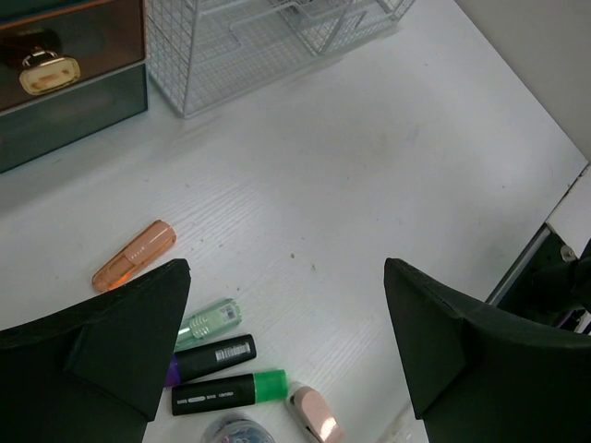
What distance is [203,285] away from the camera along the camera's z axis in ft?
1.17

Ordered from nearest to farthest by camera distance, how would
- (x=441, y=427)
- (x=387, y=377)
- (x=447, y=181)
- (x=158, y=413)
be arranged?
(x=441, y=427), (x=158, y=413), (x=387, y=377), (x=447, y=181)

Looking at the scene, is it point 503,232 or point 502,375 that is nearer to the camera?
point 502,375

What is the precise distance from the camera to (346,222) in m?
0.43

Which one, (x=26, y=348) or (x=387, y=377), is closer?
(x=26, y=348)

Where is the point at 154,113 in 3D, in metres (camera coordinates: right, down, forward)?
(-0.158, -0.125, 0.395)

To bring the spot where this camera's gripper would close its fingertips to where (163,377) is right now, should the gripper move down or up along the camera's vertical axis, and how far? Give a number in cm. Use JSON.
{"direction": "down", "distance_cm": 3.6}

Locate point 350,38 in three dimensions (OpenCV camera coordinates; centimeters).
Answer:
(7.7, -27.9, 53.2)

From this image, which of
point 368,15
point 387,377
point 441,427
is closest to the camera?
point 441,427

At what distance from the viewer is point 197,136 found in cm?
40.4

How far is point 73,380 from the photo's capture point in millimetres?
74

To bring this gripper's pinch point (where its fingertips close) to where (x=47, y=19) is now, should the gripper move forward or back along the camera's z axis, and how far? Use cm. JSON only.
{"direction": "forward", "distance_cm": 7.9}

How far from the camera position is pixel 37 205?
0.33 metres

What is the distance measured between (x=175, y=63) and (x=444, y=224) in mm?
391

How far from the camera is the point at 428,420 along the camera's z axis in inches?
3.99

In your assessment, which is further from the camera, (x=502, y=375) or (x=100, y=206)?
(x=100, y=206)

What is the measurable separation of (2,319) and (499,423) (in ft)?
1.20

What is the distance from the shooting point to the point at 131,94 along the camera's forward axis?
0.35 metres

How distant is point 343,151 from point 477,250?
9.01 inches

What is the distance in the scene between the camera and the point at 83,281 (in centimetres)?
32.4

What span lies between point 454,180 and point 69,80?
47.0 centimetres

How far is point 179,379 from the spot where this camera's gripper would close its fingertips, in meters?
0.23

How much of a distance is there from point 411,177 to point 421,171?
0.02 metres

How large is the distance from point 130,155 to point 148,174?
2.7cm

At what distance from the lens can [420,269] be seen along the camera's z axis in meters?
0.45

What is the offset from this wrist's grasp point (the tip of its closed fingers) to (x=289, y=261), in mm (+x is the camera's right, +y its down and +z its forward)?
(-4, 22, 246)

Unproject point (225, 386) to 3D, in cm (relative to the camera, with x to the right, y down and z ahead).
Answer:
(-6.5, 14.4, 32.4)
